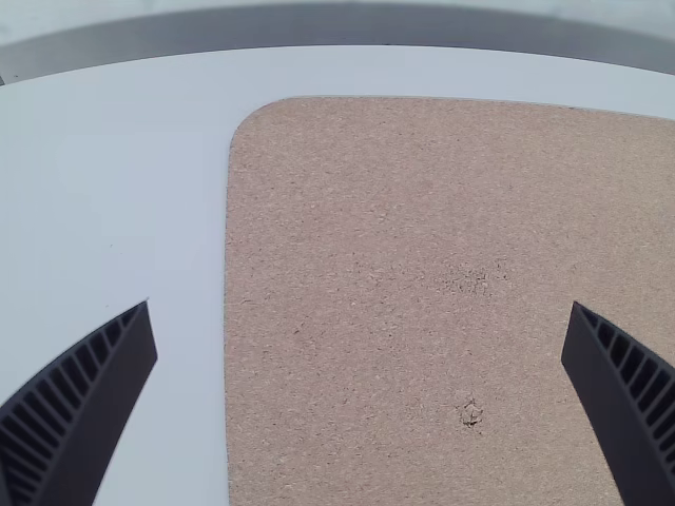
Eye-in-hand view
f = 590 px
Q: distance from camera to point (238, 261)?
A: Close to 296 millimeters.
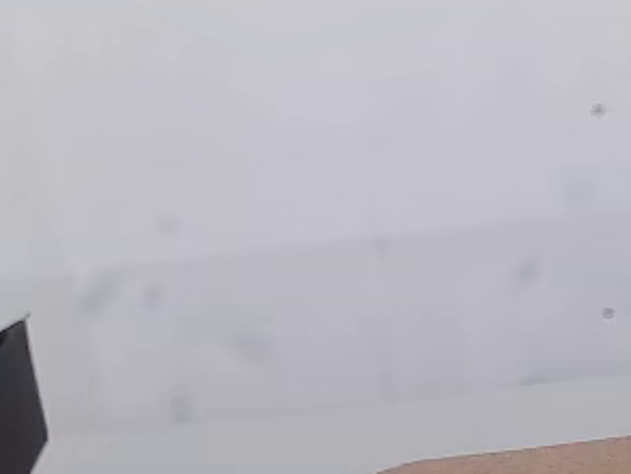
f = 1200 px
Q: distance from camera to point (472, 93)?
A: Close to 720 millimeters.
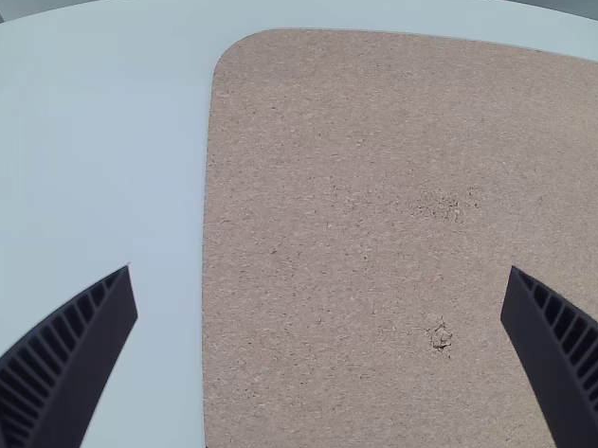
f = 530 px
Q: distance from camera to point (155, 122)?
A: Close to 287 millimeters.
